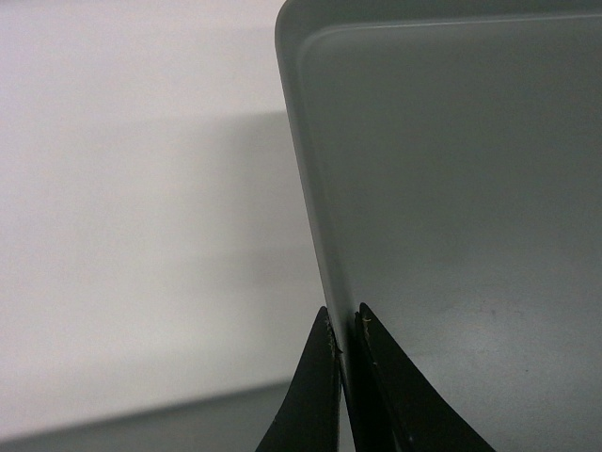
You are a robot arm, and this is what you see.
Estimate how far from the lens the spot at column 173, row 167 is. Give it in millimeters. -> That's 231 mm.
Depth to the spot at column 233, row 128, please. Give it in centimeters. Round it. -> That's 25 cm.
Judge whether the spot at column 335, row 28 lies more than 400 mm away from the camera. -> No.
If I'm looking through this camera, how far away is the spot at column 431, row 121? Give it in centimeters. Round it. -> Around 14 cm.
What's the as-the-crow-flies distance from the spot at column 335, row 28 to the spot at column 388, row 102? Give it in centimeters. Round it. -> It comes to 4 cm.
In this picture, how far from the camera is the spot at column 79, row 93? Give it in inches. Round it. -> It's 10 in away.
